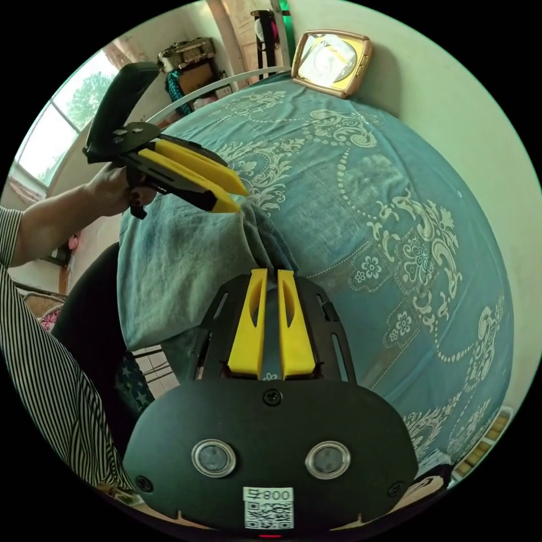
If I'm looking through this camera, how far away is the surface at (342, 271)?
Depth: 25 centimeters.

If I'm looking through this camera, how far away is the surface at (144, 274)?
Depth: 24 centimeters.

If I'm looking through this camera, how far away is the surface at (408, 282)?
Depth: 23 centimeters.

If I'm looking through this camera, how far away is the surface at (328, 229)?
Depth: 27 centimeters.

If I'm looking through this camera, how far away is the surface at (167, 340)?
Depth: 26 centimeters.

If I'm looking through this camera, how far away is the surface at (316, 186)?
Depth: 29 centimeters.

